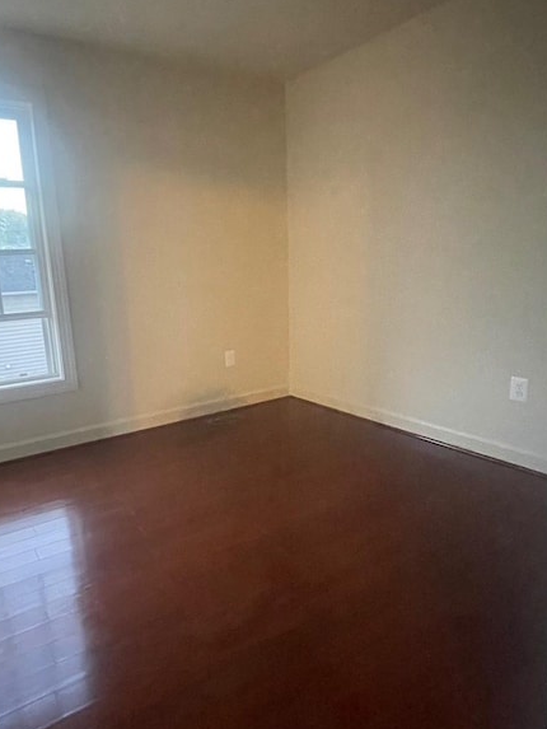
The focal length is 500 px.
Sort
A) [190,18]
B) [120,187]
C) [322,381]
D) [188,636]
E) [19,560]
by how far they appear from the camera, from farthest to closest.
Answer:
[322,381]
[120,187]
[190,18]
[19,560]
[188,636]

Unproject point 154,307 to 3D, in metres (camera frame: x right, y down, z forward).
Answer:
(-0.84, -0.40, 3.42)

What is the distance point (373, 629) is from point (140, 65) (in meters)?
3.32

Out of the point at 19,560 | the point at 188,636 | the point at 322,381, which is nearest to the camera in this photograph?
the point at 188,636

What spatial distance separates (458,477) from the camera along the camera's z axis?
8.91ft

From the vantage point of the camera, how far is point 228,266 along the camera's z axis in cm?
373

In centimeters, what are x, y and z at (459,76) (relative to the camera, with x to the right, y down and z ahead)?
(97, -151, 276)

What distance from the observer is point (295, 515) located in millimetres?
2297

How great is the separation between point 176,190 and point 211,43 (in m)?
0.88

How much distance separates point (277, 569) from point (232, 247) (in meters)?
2.48

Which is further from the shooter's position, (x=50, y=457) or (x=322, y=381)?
(x=322, y=381)

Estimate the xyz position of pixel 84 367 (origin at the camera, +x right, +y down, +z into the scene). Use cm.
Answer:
(-125, 2, 319)

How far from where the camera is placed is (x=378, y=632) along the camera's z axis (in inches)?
62.7

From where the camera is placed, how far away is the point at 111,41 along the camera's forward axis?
288 cm

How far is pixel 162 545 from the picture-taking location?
208cm

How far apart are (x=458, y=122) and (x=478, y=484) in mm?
1918

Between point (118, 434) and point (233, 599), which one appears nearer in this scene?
point (233, 599)

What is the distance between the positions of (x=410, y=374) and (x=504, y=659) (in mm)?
1974

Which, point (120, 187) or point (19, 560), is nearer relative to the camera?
point (19, 560)

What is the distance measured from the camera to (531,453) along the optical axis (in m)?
2.79

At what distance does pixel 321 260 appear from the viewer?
3.77 m

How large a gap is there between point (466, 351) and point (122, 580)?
7.28ft

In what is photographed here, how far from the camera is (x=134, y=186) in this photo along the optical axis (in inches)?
126
